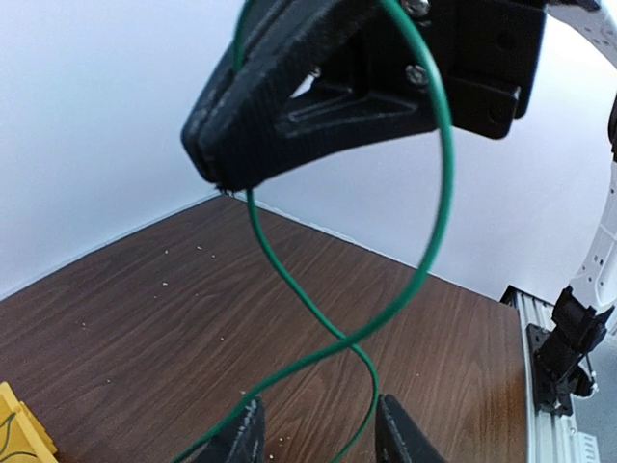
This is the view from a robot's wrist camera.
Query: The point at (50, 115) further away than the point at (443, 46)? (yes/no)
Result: Yes.
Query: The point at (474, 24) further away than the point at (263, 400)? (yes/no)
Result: No.
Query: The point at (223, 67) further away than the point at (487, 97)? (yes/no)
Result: No.
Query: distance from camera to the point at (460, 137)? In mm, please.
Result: 542 millimeters.
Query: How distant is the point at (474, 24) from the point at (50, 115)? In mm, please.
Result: 519 millimeters.
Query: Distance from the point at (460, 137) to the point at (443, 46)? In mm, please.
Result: 535 millimeters.
